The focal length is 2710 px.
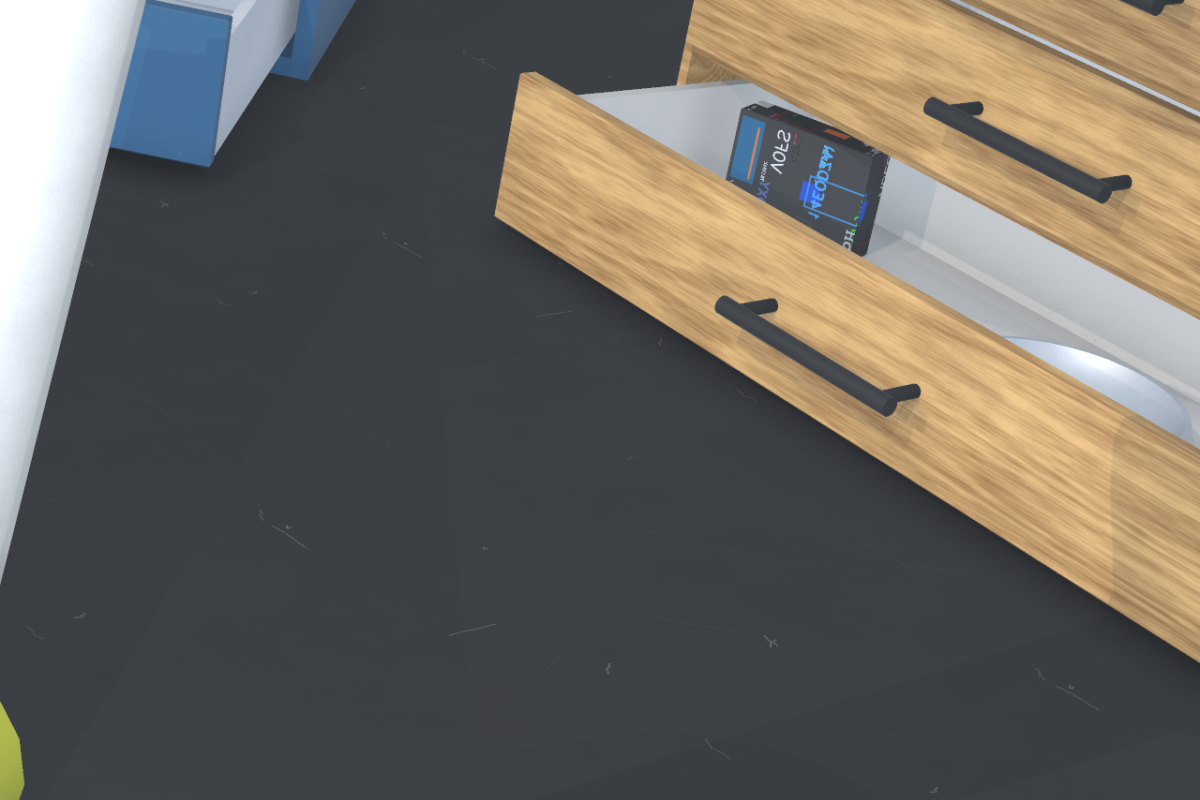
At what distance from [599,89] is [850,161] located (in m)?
0.33

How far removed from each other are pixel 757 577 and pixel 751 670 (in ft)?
0.30

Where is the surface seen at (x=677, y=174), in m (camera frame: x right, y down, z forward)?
(0.044, -0.128, 1.544)

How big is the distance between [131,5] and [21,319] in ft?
0.30

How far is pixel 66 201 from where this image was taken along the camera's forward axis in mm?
710

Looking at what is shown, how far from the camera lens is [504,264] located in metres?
1.63

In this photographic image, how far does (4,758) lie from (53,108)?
0.24 metres

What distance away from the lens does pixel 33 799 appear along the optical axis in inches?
41.44

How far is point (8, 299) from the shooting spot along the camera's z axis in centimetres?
71.7

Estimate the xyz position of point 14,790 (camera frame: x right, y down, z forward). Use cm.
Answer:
(-18.1, 12.1, 84.0)

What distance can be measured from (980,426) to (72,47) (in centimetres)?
79.4

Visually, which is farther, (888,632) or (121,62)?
(888,632)

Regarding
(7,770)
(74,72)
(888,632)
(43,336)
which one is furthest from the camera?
(888,632)

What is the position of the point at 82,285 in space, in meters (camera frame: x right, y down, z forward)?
(-0.285, -0.063, 1.492)

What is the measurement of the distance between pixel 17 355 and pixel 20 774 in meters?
0.17

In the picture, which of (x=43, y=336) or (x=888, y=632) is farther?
(x=888, y=632)

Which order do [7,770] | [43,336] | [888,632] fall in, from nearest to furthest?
[43,336] < [7,770] < [888,632]

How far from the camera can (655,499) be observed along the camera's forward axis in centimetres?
138.5

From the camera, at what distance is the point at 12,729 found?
33.00 inches

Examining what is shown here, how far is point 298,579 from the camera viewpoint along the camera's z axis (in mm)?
1244

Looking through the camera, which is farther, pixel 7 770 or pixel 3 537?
pixel 7 770

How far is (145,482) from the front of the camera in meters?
1.30

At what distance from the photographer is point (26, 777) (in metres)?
1.06
